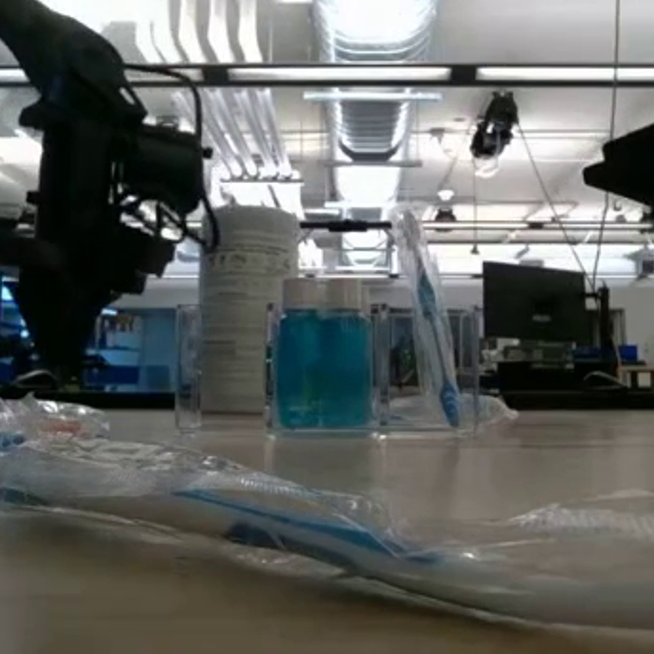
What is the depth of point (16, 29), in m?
0.495
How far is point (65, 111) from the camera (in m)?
0.507
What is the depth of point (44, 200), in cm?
50.4
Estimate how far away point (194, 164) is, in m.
0.560
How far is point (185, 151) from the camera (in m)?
0.558
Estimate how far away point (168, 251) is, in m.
0.528
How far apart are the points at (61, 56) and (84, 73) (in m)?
0.022
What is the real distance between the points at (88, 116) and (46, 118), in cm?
3.2
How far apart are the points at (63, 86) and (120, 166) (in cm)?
7.7
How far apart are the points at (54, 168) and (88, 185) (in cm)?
2.9
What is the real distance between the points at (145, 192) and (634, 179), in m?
0.398
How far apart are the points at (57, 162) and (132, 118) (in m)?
0.073
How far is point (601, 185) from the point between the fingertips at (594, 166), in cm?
2.0
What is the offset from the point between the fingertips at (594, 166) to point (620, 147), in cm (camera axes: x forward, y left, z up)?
-2.3, -0.6, 0.6
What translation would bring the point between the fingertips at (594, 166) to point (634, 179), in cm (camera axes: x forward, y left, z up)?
1.7, -3.2, -0.4
